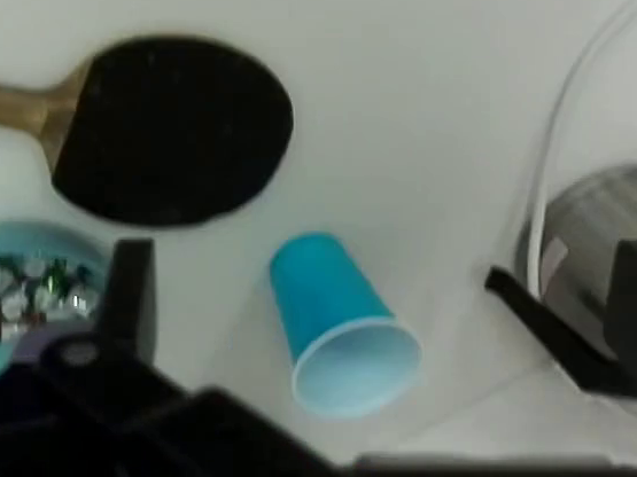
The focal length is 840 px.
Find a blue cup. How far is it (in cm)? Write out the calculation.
Location: (355, 351)
Opposite edges: (271, 261), (384, 405)
Size in pixels = sqrt((384 - 271)^2 + (405 - 261)^2) = 183 px
Real size: about 12.6 cm
Distance from the camera = focal length * real size / size in pixels = 840 * 12.6 / 183 = 57.8 cm
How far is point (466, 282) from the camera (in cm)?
69.5
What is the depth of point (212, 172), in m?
0.55
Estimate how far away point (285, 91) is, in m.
0.54
